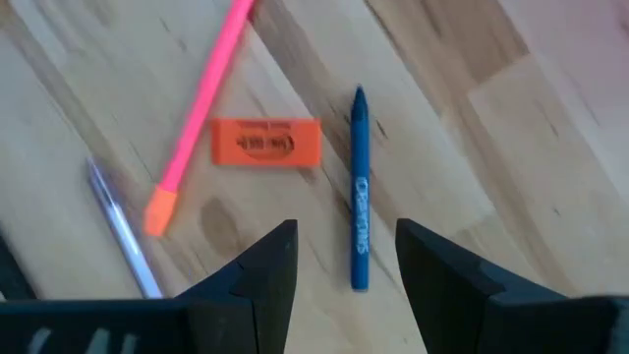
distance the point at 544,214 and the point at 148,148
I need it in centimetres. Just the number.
18.2

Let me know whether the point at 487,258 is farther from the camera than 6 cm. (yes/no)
yes

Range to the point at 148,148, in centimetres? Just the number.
15.1

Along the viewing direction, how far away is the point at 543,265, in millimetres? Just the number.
140

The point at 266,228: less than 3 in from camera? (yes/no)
no

